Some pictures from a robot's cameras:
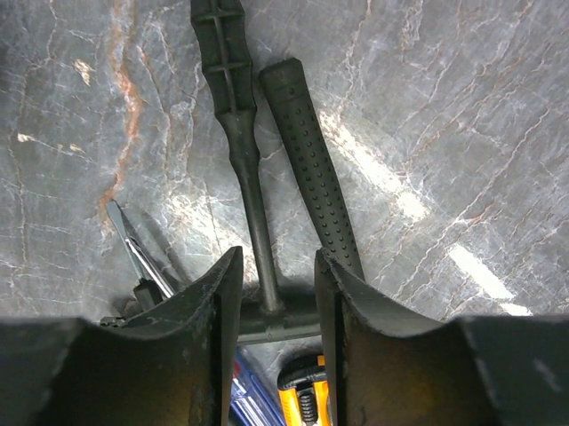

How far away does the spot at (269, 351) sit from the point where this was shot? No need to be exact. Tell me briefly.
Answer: 9 inches from the camera.
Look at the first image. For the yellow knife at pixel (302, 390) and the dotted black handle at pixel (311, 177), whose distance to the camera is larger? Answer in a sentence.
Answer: The yellow knife is further away.
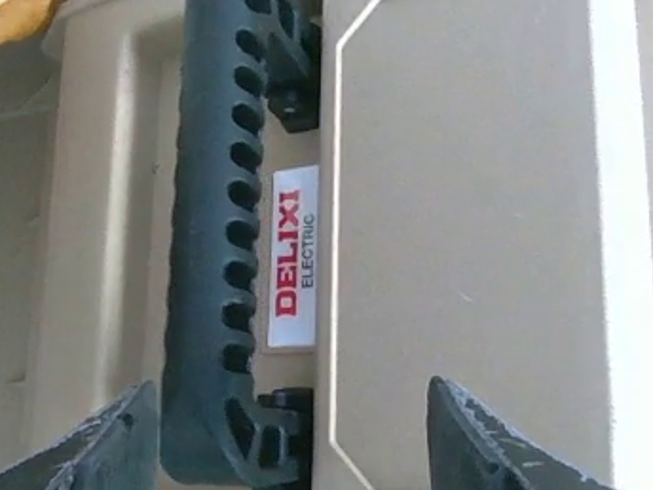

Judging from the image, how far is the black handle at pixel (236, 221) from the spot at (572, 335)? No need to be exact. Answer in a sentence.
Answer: I get 3 inches.
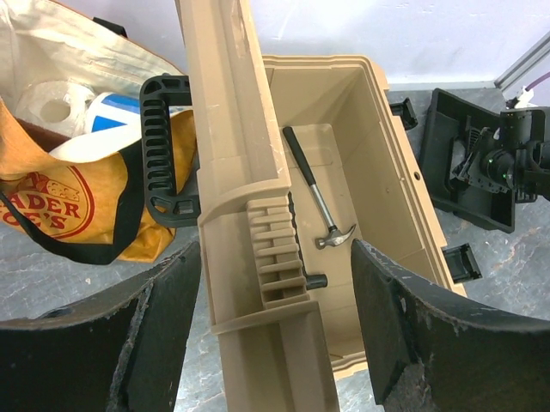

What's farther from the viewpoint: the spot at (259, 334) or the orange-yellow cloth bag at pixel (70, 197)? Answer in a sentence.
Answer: The orange-yellow cloth bag at pixel (70, 197) lies farther out.
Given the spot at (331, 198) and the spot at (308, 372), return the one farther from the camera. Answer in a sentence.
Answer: The farther one is the spot at (331, 198).
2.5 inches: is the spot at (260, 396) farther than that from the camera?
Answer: Yes.
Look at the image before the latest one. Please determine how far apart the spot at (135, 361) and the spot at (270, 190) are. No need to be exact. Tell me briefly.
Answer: About 3 inches, straight-line.
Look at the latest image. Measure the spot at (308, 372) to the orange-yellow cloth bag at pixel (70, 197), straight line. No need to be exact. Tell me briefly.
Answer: Roughly 16 inches in a straight line.
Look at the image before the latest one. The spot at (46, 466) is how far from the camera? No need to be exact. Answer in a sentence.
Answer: That's 4 inches.
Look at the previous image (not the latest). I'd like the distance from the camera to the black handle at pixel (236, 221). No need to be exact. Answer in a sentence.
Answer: It's roughly 7 inches from the lens.
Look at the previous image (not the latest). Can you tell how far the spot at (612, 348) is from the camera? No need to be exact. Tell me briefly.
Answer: Looks like 7 inches.
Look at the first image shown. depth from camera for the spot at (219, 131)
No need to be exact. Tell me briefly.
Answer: Approximately 7 inches.
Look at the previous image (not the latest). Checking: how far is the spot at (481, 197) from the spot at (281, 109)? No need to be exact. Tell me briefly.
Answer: About 3 inches apart.
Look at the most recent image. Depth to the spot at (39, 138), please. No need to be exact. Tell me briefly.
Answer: Close to 17 inches.
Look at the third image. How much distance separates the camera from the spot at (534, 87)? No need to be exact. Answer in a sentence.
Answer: It's about 32 inches away.
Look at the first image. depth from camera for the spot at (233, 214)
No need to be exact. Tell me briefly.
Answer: Close to 8 inches.
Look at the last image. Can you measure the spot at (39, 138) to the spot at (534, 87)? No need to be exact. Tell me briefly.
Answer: Approximately 40 inches.
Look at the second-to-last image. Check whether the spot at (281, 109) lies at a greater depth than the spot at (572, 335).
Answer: Yes.
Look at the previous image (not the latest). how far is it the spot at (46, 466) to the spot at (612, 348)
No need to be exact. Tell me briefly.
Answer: Estimated: 5 inches.
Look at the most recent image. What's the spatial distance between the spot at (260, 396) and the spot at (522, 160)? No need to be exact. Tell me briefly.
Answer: About 20 inches, straight-line.
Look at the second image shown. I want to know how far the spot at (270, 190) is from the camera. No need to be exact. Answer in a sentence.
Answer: The camera is 9 inches from the spot at (270, 190).
